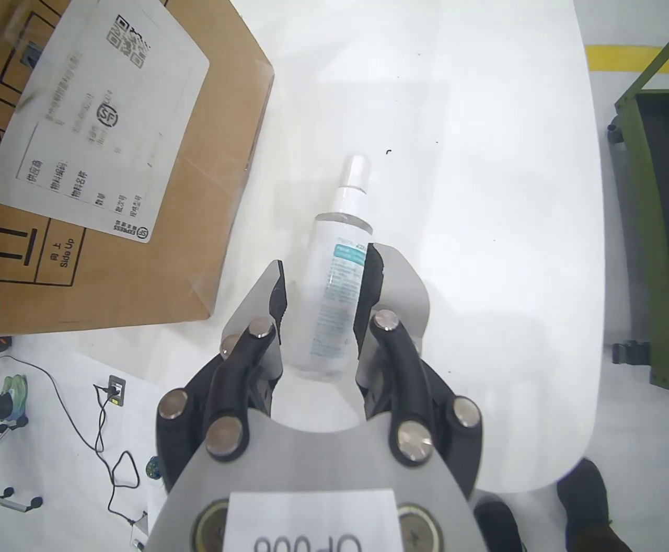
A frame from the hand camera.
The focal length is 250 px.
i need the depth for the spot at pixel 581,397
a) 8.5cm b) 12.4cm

b

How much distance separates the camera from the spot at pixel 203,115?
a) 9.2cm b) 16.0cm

b

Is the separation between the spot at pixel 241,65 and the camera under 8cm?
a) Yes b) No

b

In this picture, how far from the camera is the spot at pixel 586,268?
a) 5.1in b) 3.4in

a

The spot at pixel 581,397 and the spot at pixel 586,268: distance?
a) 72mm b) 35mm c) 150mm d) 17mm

a

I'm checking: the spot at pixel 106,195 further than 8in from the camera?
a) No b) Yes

a

